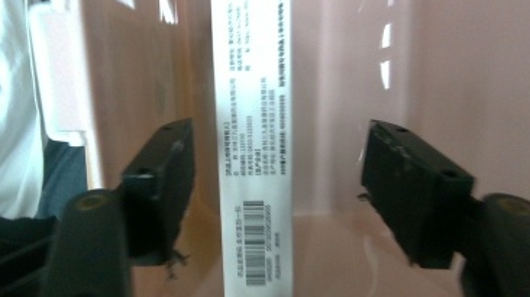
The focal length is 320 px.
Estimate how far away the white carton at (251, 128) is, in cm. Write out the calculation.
True span ~ 2.6 cm
Edges: (217, 129), (290, 128)
Span in pixels = sqrt((290 - 217)**2 + (129 - 128)**2) = 73 px
Distance from the camera = focal length * true span / span in pixels = 320 * 2.6 / 73 = 11.4 cm
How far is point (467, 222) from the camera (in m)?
0.07
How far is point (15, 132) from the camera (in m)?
0.23
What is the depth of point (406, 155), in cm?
8.1
